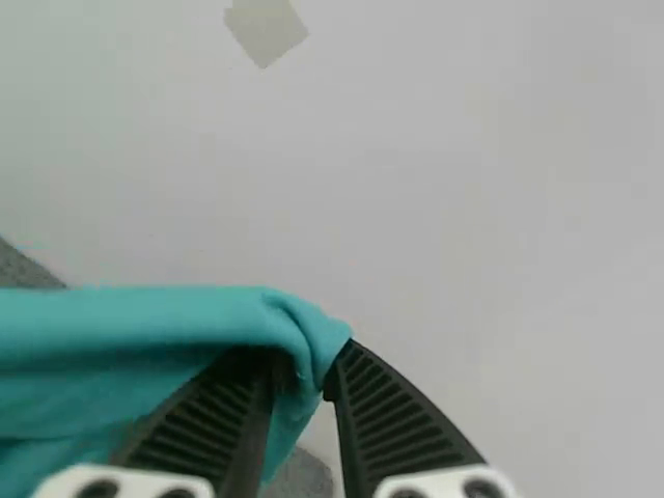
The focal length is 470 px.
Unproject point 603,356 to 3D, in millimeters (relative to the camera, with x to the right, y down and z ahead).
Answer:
(345, 139, 594)

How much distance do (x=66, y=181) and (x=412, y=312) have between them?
17.75 inches

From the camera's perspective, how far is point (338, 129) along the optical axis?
0.53 metres

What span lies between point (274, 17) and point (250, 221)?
0.748 ft

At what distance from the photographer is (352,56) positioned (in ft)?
1.62

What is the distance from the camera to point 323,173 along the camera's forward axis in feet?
1.80

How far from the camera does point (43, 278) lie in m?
0.56

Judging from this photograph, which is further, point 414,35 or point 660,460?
point 660,460

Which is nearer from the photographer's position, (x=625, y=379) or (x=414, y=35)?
(x=414, y=35)

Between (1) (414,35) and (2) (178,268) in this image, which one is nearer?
(1) (414,35)

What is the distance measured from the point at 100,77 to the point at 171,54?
0.09m

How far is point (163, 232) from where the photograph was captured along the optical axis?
0.59 m

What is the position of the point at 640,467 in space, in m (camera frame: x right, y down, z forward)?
(0.440, 0.313, 0.659)

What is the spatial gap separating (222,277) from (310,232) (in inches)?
5.18

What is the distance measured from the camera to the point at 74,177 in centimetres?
56.1

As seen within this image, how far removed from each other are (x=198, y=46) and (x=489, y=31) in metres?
0.30

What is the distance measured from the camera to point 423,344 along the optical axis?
61.7 cm

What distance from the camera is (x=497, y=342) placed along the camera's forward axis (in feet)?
1.98

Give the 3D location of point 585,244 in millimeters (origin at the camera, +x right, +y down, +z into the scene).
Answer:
(295, -2, 543)

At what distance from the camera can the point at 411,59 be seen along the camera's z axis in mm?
488

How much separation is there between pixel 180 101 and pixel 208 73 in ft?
0.15
